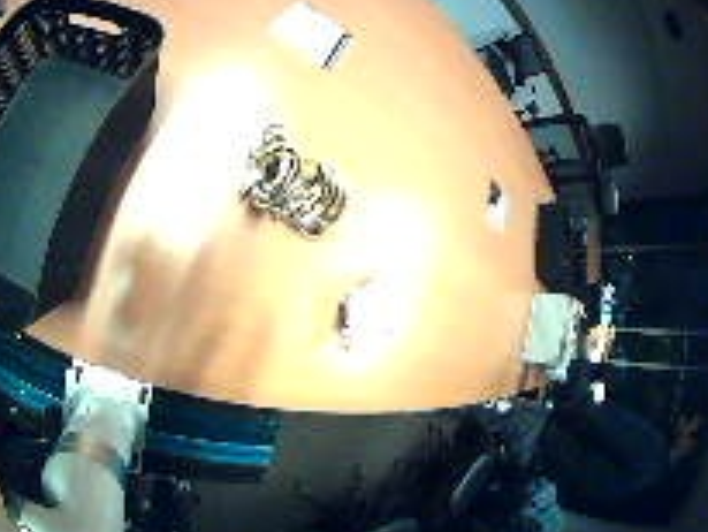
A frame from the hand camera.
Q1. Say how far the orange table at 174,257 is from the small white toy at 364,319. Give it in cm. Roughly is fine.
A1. My estimate is 31 centimeters.

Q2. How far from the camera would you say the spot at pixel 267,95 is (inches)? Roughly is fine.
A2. It's about 15 inches away.

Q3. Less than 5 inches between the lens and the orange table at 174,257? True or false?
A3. false

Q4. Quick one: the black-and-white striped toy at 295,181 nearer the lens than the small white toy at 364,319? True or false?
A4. true

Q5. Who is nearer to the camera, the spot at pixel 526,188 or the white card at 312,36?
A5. That would be the white card at 312,36.

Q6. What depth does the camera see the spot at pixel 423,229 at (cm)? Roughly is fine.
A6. It's 60 centimeters away.

